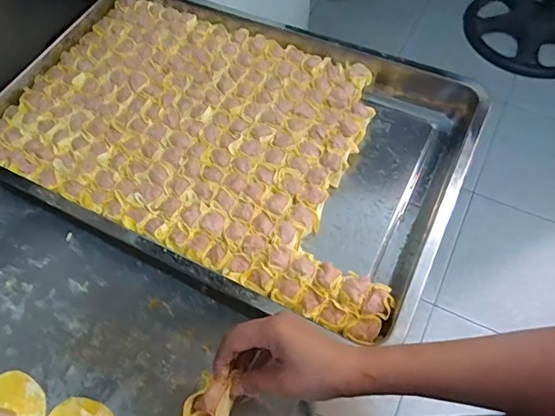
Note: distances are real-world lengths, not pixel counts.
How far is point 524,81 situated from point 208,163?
4.794 feet

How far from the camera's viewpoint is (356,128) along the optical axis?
620 mm

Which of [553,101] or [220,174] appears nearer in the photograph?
[220,174]

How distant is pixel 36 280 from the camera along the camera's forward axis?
1.813ft

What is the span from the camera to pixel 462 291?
136.1 cm

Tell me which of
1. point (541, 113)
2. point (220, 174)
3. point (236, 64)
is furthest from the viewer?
point (541, 113)

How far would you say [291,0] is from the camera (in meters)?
1.518

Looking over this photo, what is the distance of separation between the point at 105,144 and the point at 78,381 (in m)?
0.280

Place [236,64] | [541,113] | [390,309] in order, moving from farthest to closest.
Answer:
[541,113] → [236,64] → [390,309]

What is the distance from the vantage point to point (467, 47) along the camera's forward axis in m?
1.785

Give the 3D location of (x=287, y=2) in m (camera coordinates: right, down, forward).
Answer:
(0.028, -0.634, 1.515)

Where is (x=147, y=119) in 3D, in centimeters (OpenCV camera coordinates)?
(-17.0, -11.5, 63.2)

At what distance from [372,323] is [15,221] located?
0.433m

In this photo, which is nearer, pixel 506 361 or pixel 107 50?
pixel 506 361

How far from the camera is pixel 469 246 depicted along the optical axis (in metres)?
1.428

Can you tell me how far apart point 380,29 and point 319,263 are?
1716mm

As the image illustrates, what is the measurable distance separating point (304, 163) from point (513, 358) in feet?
0.999

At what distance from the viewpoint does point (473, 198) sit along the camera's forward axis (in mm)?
1512

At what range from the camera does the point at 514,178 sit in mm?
1547

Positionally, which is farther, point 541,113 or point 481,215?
point 541,113

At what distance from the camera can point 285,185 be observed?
578 millimetres

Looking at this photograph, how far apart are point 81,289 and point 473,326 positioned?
106.5 cm

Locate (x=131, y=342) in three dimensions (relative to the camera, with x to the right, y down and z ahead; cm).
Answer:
(-15.3, 14.0, 51.8)
